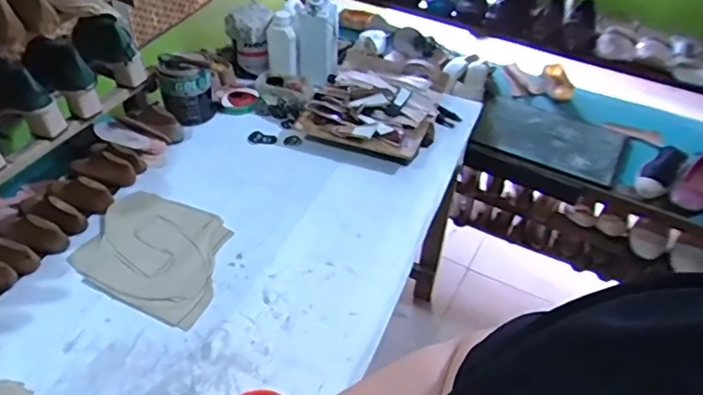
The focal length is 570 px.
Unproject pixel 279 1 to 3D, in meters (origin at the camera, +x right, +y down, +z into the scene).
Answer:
(-0.205, -0.557, 1.617)

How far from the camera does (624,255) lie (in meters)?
1.633

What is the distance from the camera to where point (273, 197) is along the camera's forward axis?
43.14 inches

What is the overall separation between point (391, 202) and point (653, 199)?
0.694m

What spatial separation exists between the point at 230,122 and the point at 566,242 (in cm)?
103.8

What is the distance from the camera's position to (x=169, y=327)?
87.1 cm

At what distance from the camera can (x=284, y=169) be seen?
114.7 cm

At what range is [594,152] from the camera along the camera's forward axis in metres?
1.437

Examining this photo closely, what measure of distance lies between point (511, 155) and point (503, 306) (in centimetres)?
76.4

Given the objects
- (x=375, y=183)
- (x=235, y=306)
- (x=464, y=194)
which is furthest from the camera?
(x=464, y=194)

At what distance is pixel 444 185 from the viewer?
1187 mm

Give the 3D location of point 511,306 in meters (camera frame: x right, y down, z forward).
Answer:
(0.567, 0.389, 2.023)

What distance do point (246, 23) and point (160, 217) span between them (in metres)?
0.526

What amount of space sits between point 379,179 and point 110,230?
50.9 centimetres

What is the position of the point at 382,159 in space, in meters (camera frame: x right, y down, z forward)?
(0.064, -0.077, 1.166)

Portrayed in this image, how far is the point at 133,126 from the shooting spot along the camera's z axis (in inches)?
46.27

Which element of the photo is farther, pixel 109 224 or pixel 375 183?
pixel 375 183

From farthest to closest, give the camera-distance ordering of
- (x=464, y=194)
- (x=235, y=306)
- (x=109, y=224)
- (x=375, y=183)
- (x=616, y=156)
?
(x=464, y=194) → (x=616, y=156) → (x=375, y=183) → (x=109, y=224) → (x=235, y=306)

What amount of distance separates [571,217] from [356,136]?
75.8 cm

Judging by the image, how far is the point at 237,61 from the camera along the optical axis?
136.3 centimetres

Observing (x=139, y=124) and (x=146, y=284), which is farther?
(x=139, y=124)

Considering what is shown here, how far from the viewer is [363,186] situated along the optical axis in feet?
3.682

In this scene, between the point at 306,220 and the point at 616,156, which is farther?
the point at 616,156
